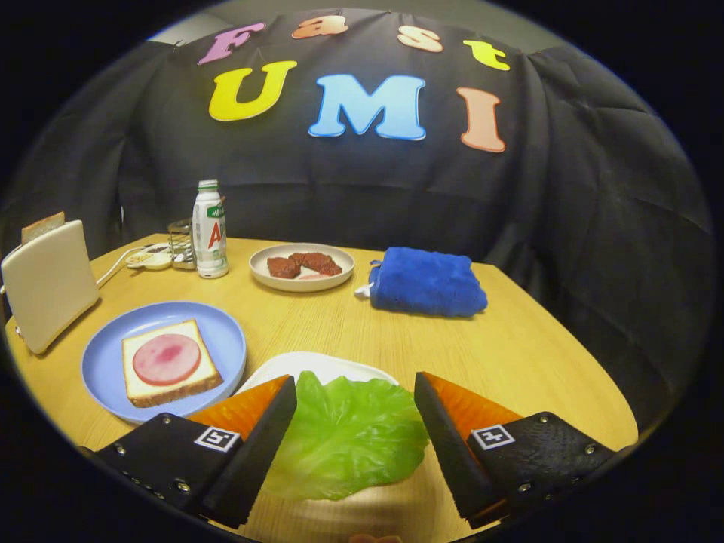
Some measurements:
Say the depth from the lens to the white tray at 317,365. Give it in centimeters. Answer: 22.5 centimeters
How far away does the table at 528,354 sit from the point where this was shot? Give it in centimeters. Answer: 26.4 centimeters
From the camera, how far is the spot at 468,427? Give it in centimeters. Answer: 7.5 centimeters
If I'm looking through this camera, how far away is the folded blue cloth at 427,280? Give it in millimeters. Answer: 360 millimeters
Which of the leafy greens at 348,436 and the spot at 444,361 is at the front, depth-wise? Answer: The leafy greens at 348,436
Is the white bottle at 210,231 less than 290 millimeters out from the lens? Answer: No
